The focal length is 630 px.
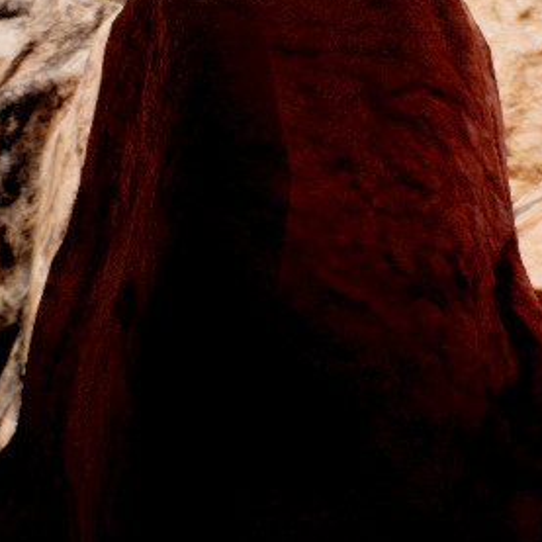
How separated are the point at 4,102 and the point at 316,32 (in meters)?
3.70

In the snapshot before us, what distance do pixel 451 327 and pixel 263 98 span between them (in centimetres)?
91

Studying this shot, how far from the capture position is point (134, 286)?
208 centimetres

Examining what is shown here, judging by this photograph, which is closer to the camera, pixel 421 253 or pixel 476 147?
pixel 421 253

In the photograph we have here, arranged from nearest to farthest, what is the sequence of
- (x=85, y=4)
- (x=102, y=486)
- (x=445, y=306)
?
(x=445, y=306) → (x=102, y=486) → (x=85, y=4)

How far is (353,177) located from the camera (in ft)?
6.22

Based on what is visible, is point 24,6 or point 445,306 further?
point 24,6

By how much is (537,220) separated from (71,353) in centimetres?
609

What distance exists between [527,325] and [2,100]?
15.0 feet

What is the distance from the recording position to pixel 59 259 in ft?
13.4

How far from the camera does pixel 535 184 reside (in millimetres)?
8727

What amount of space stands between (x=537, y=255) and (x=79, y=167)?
4939mm

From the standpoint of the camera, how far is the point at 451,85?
2.24m

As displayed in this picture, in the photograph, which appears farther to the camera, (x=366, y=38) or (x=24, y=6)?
(x=24, y=6)

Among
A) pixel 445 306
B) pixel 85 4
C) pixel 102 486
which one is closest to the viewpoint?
pixel 445 306

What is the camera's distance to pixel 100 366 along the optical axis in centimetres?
250

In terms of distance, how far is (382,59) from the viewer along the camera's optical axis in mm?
2216

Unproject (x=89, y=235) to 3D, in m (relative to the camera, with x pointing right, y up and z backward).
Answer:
(-1.01, 0.23, -3.69)

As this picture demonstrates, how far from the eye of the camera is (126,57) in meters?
3.62

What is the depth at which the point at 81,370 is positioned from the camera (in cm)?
288

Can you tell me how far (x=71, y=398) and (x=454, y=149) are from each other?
77.9 inches

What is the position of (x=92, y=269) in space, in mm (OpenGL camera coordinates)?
(-891, 45, -3356)

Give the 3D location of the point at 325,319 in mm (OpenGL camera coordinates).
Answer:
(158, -119, -1775)
